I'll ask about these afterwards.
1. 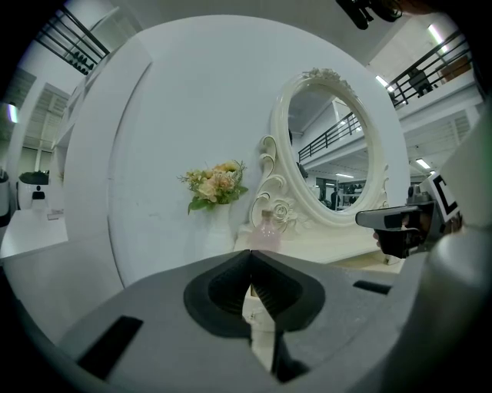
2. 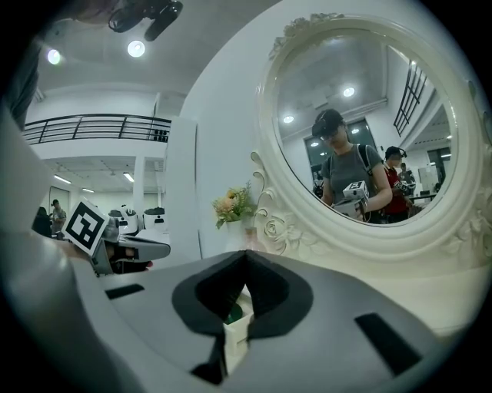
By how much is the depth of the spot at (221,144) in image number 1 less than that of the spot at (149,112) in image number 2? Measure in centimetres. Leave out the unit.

208.0

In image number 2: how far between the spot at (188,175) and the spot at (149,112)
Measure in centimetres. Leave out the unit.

367.2

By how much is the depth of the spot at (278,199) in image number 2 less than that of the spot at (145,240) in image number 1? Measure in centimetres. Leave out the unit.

10.0

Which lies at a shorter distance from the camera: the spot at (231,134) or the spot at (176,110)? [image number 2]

spot at (231,134)

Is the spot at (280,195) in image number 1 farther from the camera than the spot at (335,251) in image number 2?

Yes

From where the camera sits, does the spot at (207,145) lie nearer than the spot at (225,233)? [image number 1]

No

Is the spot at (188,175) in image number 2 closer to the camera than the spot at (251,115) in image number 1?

No

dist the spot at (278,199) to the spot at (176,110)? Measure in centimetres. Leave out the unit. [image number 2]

451.2

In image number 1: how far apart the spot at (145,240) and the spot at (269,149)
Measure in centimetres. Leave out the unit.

60.6

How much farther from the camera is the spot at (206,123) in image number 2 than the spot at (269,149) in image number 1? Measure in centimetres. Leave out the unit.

46.1

